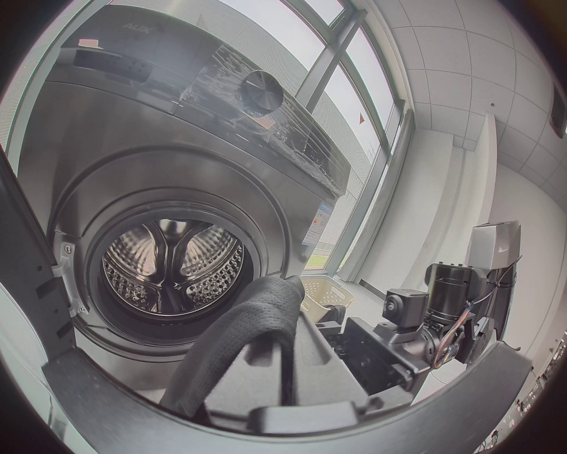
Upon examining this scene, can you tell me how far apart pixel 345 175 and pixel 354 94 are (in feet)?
4.740

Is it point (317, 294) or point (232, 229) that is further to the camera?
point (317, 294)

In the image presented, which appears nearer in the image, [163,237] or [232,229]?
[232,229]

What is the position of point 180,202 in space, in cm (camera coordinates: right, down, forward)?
(-13.1, -3.1, 17.1)

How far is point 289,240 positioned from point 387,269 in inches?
88.00

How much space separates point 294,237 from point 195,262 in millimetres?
415

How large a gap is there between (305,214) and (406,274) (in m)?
2.290

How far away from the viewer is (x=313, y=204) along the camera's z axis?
1.061 feet

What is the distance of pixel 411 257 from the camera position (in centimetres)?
171.1

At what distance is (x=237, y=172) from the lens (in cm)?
20.0

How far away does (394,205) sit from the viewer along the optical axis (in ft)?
6.160

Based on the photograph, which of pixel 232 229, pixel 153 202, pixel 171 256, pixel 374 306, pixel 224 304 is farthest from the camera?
pixel 374 306

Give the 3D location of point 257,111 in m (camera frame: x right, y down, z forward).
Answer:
(-0.034, -0.150, 0.168)

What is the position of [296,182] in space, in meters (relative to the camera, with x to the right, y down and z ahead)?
(0.024, -0.079, 0.267)

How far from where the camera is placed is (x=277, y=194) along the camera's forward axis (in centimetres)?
25.3

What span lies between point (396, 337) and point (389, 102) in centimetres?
263.2

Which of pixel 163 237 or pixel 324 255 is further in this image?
pixel 324 255

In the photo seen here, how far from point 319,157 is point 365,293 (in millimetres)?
2207

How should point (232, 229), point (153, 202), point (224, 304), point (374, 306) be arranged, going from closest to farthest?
point (153, 202) → point (232, 229) → point (224, 304) → point (374, 306)

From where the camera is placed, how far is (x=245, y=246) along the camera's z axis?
26.9cm

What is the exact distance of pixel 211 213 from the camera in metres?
0.202

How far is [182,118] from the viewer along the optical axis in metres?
0.127

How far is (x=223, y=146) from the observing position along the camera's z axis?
17.0cm
